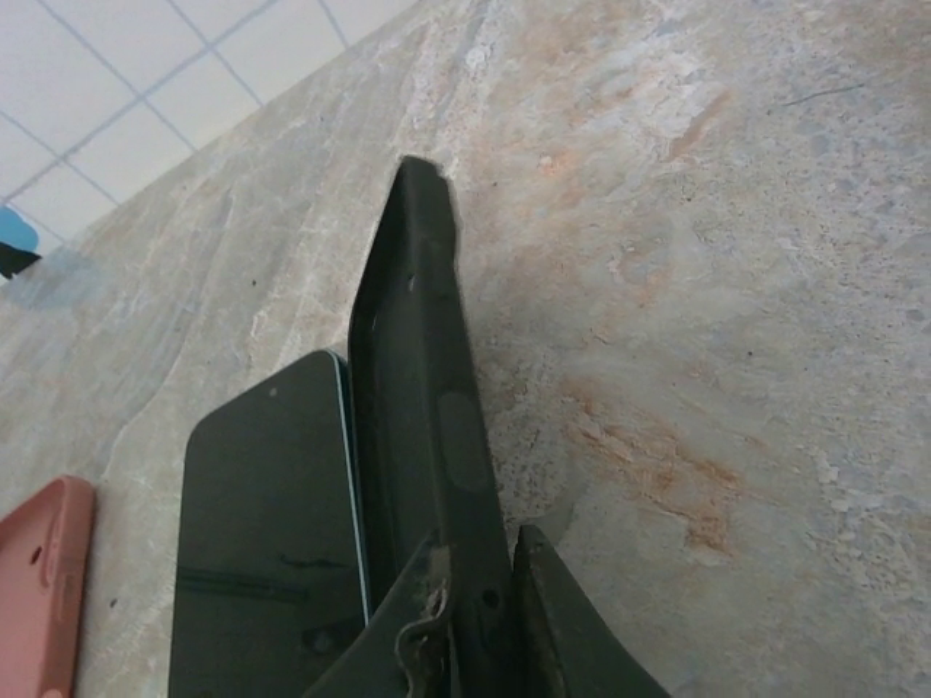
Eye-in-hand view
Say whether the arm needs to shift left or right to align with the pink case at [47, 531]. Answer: left
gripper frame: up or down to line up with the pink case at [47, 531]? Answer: down
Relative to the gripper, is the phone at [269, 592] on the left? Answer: Yes.
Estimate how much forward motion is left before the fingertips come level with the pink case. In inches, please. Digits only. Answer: 4.1
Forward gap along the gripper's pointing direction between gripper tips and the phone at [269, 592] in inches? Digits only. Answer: 1.5
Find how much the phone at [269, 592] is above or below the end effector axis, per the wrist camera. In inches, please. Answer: down 2.2
